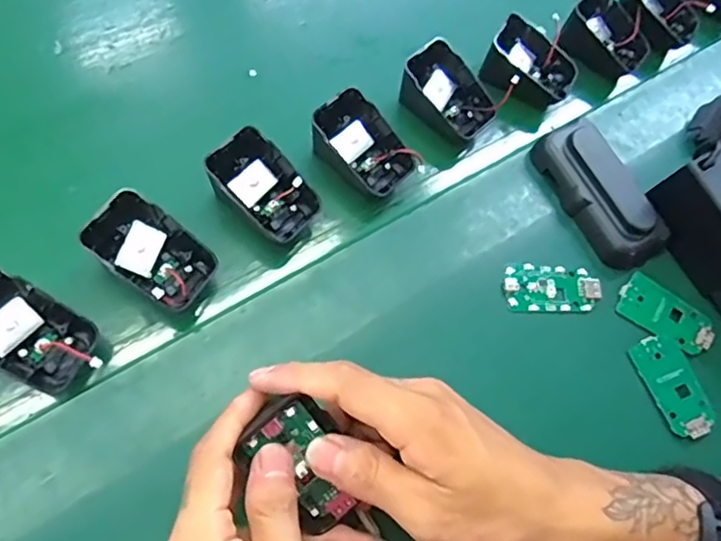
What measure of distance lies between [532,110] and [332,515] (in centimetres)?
33.4

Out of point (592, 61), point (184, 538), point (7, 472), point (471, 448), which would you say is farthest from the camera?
point (592, 61)

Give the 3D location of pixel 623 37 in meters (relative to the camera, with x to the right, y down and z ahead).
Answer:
(0.211, -0.187, 0.487)

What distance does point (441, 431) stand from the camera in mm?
266

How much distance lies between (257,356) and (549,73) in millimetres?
306

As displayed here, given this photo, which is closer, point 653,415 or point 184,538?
point 184,538

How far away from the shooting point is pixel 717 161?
1.263 feet

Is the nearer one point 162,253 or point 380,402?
point 380,402

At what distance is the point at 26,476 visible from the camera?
0.980 feet

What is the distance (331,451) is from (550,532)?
10.3 centimetres

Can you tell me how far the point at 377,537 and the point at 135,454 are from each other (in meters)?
0.131

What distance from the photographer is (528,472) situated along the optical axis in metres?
0.279

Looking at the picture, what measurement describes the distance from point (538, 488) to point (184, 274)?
0.223 metres

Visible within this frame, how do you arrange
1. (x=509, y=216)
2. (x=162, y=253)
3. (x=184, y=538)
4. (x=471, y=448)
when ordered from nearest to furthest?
1. (x=184, y=538)
2. (x=471, y=448)
3. (x=162, y=253)
4. (x=509, y=216)

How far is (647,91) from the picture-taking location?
1.579 feet

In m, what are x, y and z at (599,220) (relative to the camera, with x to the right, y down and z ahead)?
(0.160, -0.033, 0.405)

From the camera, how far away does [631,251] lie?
401 mm

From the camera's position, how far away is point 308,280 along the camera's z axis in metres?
0.373

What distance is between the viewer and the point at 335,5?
48.2 centimetres

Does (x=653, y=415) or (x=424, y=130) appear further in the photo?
(x=424, y=130)

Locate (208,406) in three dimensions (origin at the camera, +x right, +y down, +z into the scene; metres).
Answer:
(-0.083, 0.074, 0.332)

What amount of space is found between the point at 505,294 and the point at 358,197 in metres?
0.117

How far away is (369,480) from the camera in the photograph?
0.880 feet
